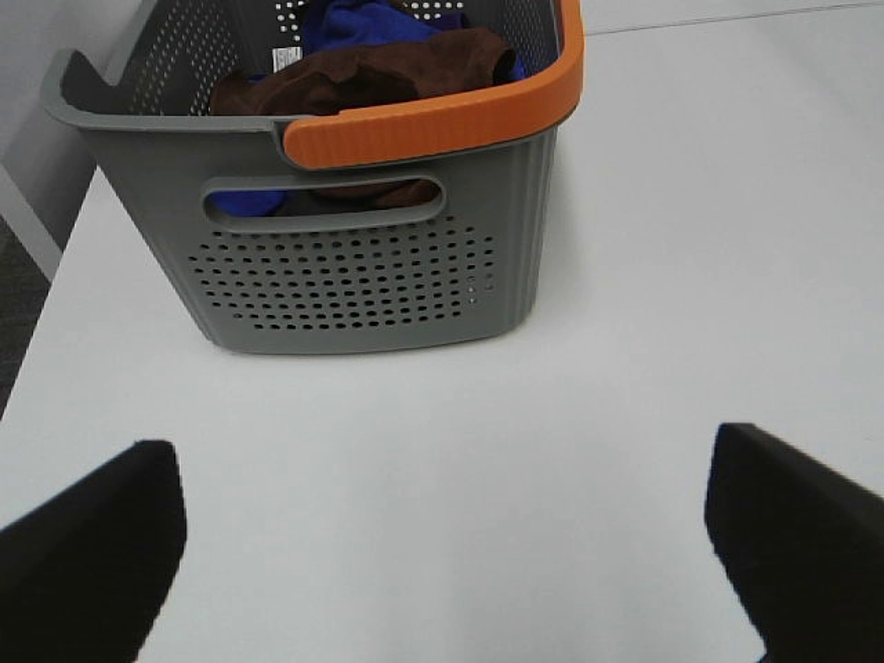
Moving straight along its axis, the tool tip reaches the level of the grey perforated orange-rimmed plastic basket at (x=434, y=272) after 10.7 inches.
